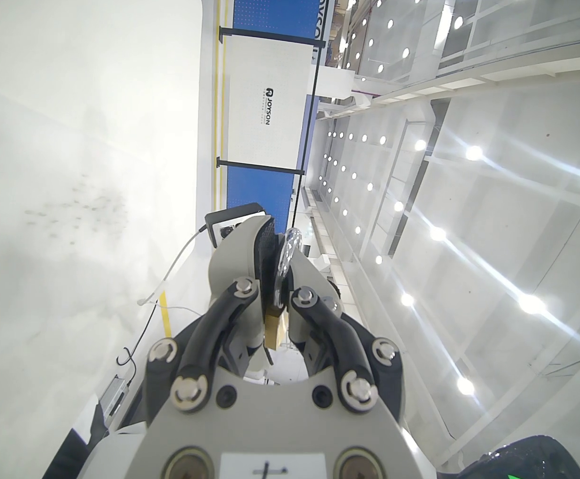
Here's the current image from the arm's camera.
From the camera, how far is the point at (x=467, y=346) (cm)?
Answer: Roughly 585.1 cm from the viewpoint.
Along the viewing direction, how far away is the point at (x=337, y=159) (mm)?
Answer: About 11553 mm from the camera.
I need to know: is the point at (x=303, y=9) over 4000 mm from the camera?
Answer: no
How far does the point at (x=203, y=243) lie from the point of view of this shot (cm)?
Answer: 290.3 cm from the camera.
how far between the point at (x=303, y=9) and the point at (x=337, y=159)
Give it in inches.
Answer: The distance is about 382.0 in.
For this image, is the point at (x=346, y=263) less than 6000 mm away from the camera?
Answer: no
